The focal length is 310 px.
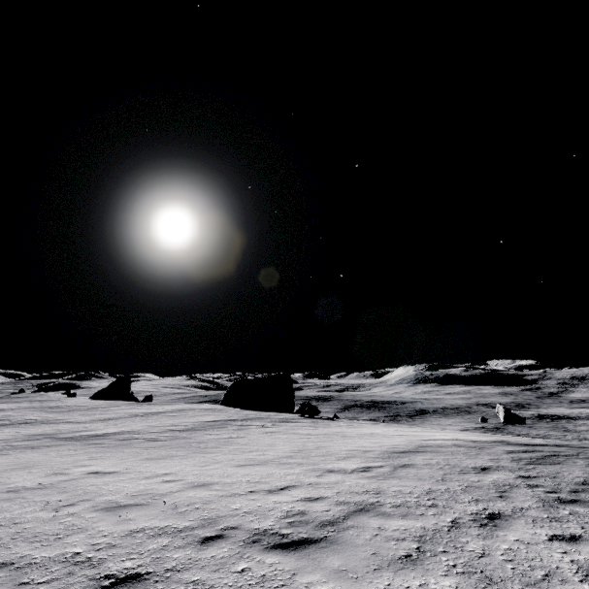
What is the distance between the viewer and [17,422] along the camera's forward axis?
1168 inches

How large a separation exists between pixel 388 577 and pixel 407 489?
369 cm

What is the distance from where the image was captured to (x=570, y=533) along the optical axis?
4736 mm

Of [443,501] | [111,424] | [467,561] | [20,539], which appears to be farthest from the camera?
[111,424]

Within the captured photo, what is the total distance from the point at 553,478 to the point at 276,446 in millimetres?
9634

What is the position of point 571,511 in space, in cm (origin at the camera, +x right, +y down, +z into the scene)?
(502, 398, 565)

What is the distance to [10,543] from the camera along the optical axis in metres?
4.99

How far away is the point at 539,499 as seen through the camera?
6.32m

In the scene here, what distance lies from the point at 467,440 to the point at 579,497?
9.64m

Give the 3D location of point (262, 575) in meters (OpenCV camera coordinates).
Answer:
(-0.39, 3.47, 3.82)

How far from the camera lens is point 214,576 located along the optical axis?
385cm

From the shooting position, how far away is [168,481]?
323 inches

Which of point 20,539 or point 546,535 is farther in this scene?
point 20,539

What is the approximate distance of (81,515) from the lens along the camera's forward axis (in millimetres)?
6053

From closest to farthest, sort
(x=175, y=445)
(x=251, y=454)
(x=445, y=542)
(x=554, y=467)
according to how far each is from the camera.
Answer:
1. (x=445, y=542)
2. (x=554, y=467)
3. (x=251, y=454)
4. (x=175, y=445)

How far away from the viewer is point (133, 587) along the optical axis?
3.70 meters

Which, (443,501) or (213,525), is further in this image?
(443,501)

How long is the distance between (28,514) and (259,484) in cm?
469

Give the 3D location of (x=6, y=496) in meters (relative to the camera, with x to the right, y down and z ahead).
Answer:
(-7.12, 5.03, 7.70)

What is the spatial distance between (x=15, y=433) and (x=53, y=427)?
315 cm

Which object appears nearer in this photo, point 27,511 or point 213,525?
point 213,525

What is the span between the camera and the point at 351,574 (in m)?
3.75

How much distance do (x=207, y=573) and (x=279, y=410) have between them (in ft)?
154
